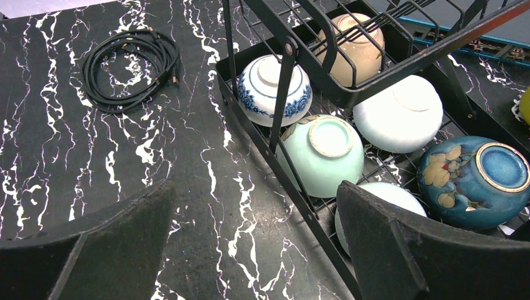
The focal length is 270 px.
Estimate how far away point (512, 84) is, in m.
0.463
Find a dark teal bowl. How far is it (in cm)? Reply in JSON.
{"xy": [474, 178], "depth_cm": 30.4}
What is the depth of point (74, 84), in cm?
45.6
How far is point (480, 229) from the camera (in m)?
0.329
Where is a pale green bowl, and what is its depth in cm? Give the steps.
Location: (320, 139)
Opposite edges: (295, 169), (359, 137)
Size in pixels = √((359 − 295)² + (169 − 137)²) = 72 px
Real size ≈ 9.0 cm
Distance = focal length × real size / size in pixels = 270 × 9.0 / 72 = 33.8 cm
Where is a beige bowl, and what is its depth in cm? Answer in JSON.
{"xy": [359, 49], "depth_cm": 38.1}
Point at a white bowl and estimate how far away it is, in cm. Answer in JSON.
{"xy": [398, 115], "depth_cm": 34.3}
